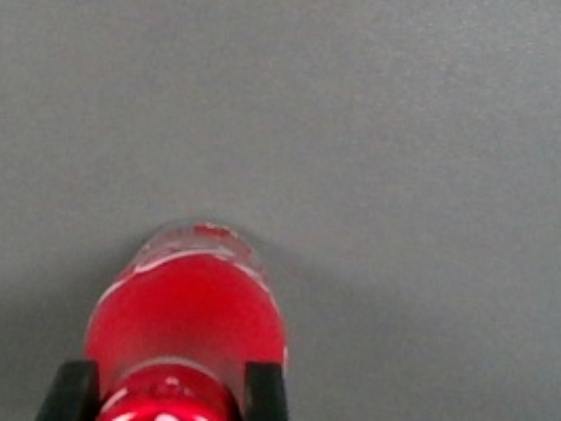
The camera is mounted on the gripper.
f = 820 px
- The spot at (513, 339) and the spot at (41, 32): distance?
A. 14.7 cm B. 21.8 cm C. 32.3 cm D. 47.9 cm
- B
- What is the distance between the camera and the spot at (513, 339)?
A. 50.8 cm B. 21.4 cm C. 33.0 cm D. 78.4 cm
- C
- What's the camera depth reading for the spot at (341, 362)?
A. 57.1 cm B. 32.5 cm C. 10.5 cm D. 18.4 cm
- B
- Given the spot at (41, 32) and the spot at (140, 375), return the one farther from the camera.
A. the spot at (41, 32) B. the spot at (140, 375)
- A
